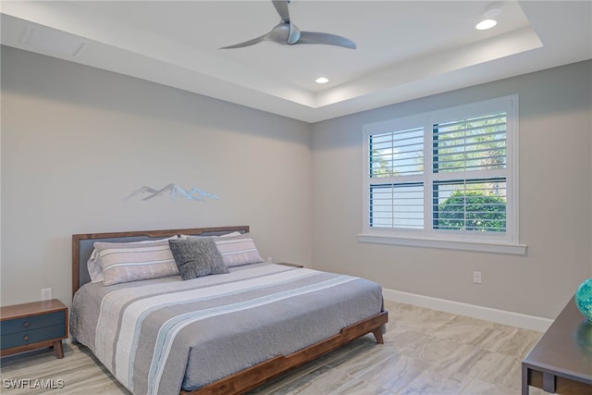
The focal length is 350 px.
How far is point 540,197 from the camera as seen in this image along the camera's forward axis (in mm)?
3443

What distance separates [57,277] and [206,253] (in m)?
1.31

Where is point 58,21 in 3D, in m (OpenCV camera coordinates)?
(-1.80, -1.33, 2.65)

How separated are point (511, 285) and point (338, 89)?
9.71 feet

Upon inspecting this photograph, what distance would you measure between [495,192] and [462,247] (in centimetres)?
69

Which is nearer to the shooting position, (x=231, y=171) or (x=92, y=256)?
(x=92, y=256)

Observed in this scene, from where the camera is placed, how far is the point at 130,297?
2.55 meters

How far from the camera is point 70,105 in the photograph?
3.23m

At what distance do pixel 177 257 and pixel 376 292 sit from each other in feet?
6.14

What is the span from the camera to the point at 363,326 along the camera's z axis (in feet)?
9.68

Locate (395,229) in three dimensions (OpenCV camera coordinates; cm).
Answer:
(130, 42, 458)

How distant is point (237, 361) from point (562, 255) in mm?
3167

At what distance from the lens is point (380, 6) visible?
272cm

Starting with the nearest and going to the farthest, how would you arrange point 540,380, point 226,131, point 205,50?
point 540,380
point 205,50
point 226,131

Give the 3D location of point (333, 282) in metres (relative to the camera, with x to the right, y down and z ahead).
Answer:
(0.33, 0.76, 3.12)

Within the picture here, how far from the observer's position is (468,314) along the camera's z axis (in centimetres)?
388

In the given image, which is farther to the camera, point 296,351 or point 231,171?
point 231,171

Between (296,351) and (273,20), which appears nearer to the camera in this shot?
(296,351)

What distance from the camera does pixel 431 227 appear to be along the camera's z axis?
4.21 meters

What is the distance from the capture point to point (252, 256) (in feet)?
13.1

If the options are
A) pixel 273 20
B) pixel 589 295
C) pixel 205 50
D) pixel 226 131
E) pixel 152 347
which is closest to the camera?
pixel 589 295

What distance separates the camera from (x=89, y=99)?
3.34 m

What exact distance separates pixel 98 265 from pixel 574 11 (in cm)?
423
